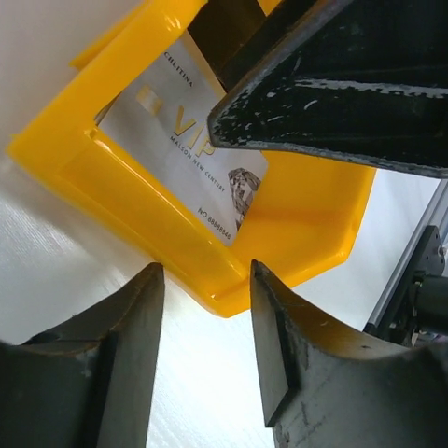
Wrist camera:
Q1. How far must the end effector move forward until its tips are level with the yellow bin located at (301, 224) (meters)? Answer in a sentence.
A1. Counting only the direction the gripper points, the yellow bin located at (301, 224) is ahead of the jaw tips by 0.029 meters.

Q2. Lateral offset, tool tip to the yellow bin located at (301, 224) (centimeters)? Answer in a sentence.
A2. Lining my fingers up with the yellow bin located at (301, 224) takes a sideways move of 4.5 centimeters to the right.

